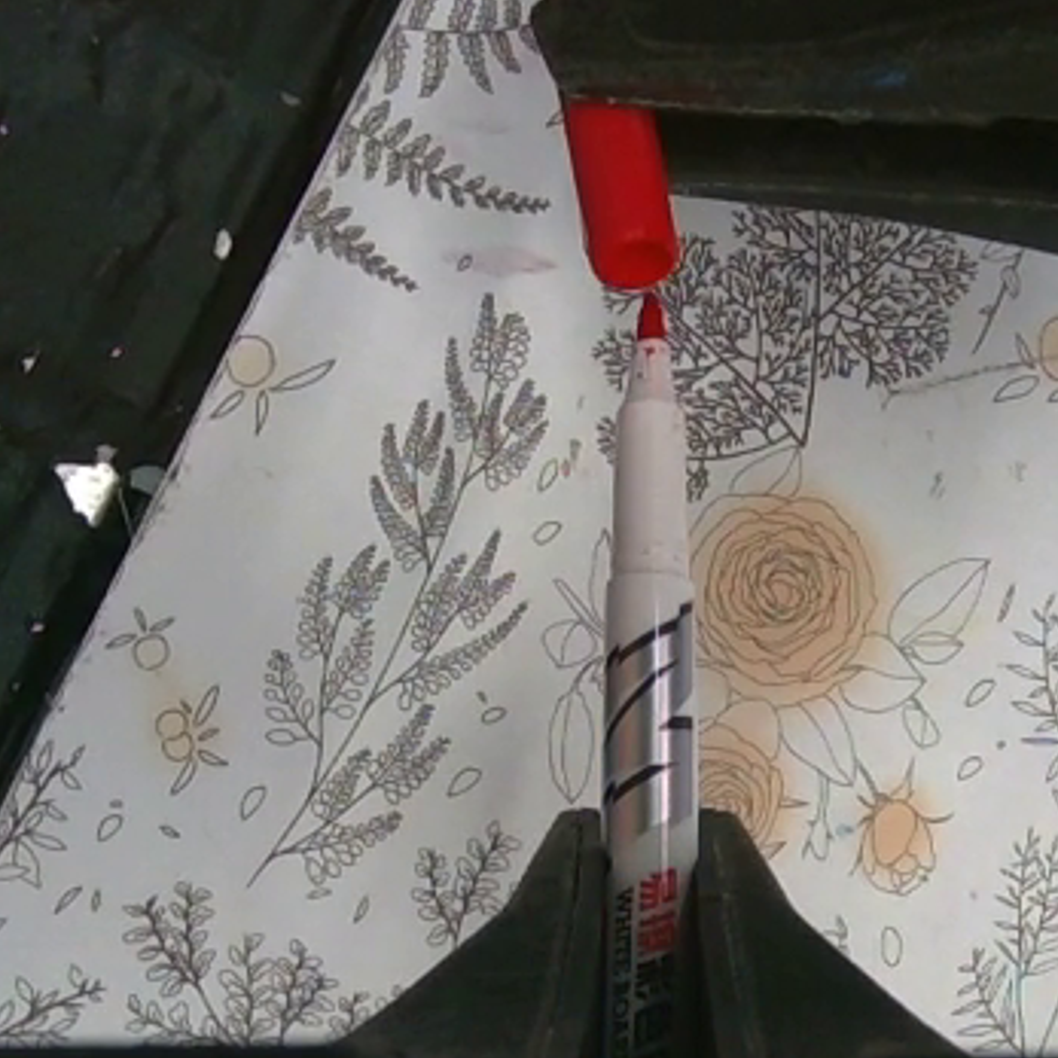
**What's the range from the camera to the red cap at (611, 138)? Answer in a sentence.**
I'd say 5.6 inches.

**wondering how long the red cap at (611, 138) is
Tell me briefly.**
About 0.9 inches, I think.

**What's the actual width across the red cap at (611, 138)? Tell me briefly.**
Just about 0.4 inches.

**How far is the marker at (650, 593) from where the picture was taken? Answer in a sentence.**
It's about 5.0 inches away.

